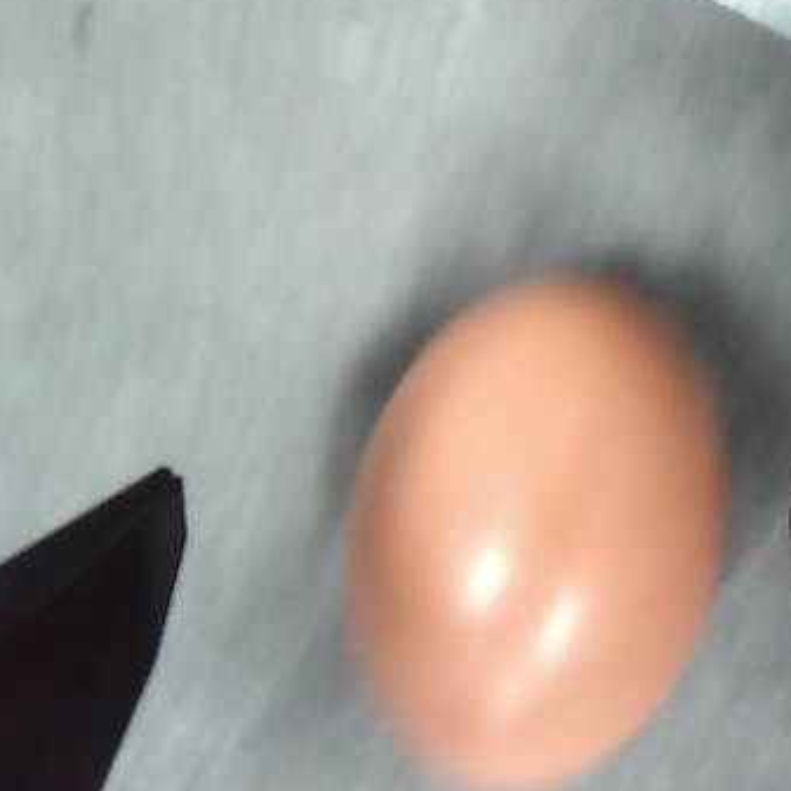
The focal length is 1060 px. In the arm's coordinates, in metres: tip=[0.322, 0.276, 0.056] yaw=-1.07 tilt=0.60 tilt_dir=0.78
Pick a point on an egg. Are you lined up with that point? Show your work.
Egg: pixel (540, 507)
Going straight down, the gripper lands at: (495, 498)
Error right in the picture ≈ 0.007 m
Error up in the picture ≈ 0.000 m
Picture right, in the arm's axes = (cos(yaw), sin(yaw)) = (cos(-1.07), sin(-1.07)) = (0.480, -0.877)
Picture up, in the arm's axes = (-sin(yaw), cos(yaw)) = (0.877, 0.480)
Move = error right · picture right + error up · picture up = 0.007 · (0.480, -0.877) + 0.000 · (0.877, 0.480) = (0.003, -0.006) m
New position = tip + move = (0.322, 0.276) + (0.003, -0.006) = (0.325, 0.270) m
Distance to move = √(0.003² + (-0.006)²) = 0.007 m
Lined up (within 0.02 m)? 0.007 < 0.02, so yes
